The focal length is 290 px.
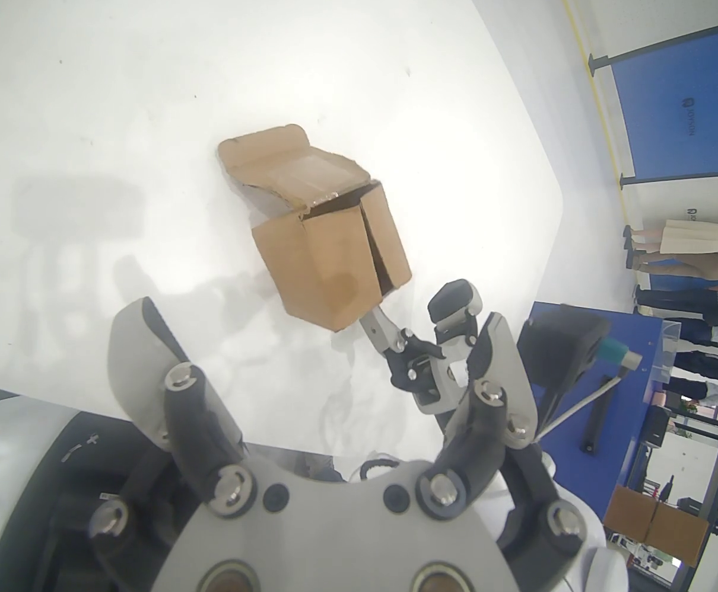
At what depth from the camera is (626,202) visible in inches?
126.37

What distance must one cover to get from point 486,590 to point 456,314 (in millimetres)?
255

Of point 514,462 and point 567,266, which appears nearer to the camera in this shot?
point 514,462

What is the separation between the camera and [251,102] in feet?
0.71

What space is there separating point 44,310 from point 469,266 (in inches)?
17.89

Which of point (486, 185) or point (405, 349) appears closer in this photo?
point (405, 349)

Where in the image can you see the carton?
[321,263]

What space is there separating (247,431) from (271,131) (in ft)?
0.84

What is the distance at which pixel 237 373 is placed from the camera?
0.770 feet

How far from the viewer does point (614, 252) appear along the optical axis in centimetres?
324.8

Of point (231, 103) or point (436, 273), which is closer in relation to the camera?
point (231, 103)

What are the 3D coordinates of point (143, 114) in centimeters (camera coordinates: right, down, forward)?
(-14.3, -12.2, 17.5)

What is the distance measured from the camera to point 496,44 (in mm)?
1520

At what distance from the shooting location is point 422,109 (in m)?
0.33

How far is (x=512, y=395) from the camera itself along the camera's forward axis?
93mm

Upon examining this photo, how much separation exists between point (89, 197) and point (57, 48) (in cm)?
9.1

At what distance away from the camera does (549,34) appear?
6.116 ft

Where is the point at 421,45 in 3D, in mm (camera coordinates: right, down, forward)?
(72, -284, 318)
